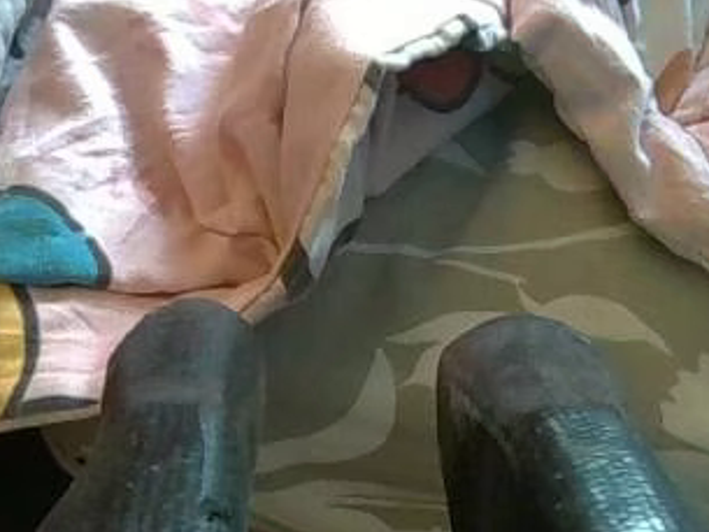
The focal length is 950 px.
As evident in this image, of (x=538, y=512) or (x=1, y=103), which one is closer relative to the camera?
(x=538, y=512)

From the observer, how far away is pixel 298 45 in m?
0.29

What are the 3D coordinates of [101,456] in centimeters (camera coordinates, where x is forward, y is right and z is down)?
(7.0, -1.9, 1.5)

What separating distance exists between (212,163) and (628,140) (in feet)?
0.46

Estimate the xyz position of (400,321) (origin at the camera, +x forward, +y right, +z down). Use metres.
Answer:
(0.336, 0.016, 0.020)

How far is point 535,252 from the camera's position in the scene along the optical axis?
0.34 meters

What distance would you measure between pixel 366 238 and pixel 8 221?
0.12 m

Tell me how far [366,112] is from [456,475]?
18.1 cm

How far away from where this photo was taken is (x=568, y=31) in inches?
12.52

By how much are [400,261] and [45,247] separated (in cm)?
12.4

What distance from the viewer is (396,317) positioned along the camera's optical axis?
1.104 feet

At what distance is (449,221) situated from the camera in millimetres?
343

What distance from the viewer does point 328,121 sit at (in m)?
0.27

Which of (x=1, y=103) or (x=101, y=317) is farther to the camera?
(x=1, y=103)

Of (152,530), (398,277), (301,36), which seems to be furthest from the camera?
(398,277)

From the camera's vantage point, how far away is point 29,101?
327 millimetres

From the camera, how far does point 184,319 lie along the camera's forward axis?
0.09 meters

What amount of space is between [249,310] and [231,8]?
15.5 centimetres

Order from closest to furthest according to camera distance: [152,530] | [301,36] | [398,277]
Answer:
[152,530] < [301,36] < [398,277]

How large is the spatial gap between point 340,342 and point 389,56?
112 millimetres

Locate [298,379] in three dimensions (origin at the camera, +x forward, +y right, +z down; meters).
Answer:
(0.341, -0.021, 0.042)

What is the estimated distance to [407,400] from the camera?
1.105 feet

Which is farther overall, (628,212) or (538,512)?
(628,212)
